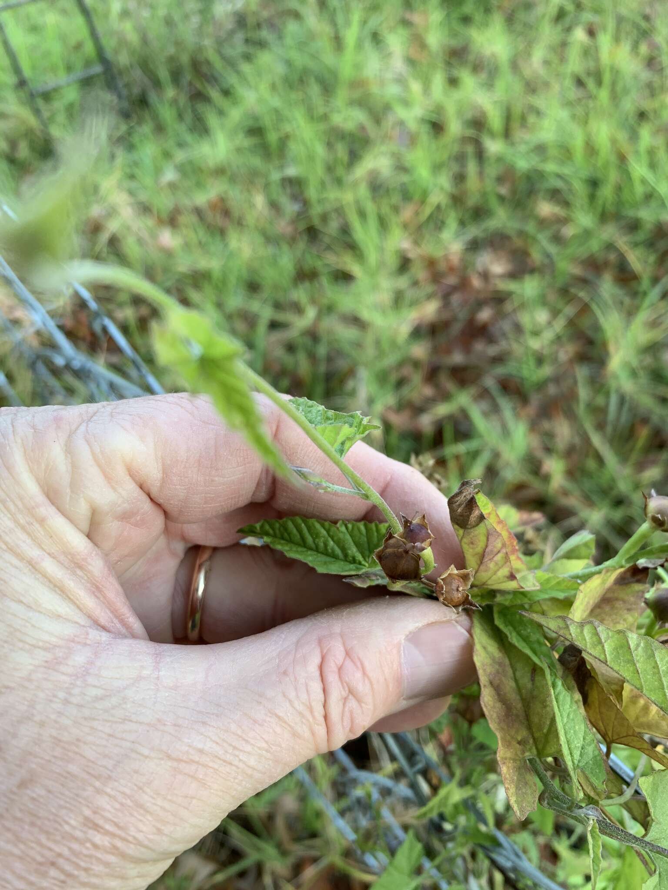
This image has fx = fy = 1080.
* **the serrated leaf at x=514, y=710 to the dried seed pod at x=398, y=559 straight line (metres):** 0.032
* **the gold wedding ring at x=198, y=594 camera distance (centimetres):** 22.3
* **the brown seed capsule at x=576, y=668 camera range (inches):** 7.0
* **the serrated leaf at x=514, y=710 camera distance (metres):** 0.174
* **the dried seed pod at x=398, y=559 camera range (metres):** 0.170
